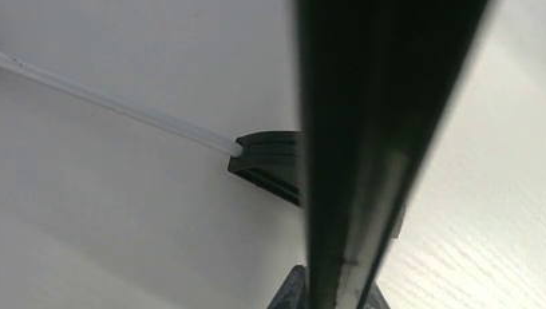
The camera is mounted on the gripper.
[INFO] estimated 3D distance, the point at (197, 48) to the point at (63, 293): 9.8cm.
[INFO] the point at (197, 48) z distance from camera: 21.8cm.
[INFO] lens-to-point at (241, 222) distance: 20.6cm.
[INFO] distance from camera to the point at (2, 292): 16.1cm.
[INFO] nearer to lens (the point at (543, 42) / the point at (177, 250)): The point at (177, 250).
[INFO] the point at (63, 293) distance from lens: 16.9cm.
